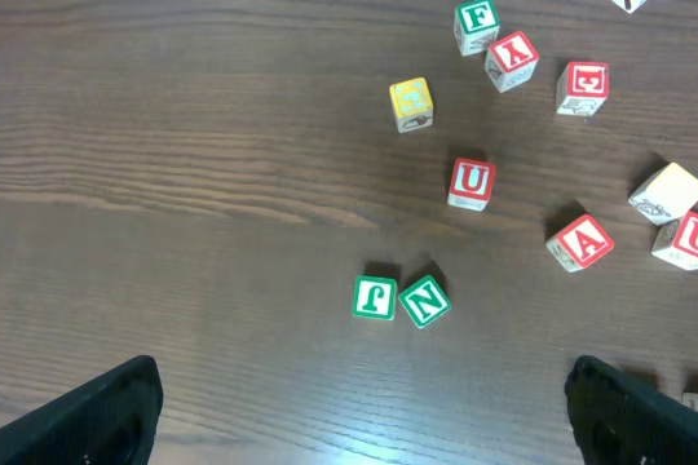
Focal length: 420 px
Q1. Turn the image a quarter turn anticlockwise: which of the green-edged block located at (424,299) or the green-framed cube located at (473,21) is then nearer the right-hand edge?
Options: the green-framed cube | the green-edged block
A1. the green-edged block

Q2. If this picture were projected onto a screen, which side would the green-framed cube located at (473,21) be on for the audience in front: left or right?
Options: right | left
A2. right

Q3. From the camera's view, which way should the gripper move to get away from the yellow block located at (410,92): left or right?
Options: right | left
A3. left

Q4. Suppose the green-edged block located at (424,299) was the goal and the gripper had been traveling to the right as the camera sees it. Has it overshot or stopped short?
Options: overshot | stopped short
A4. stopped short

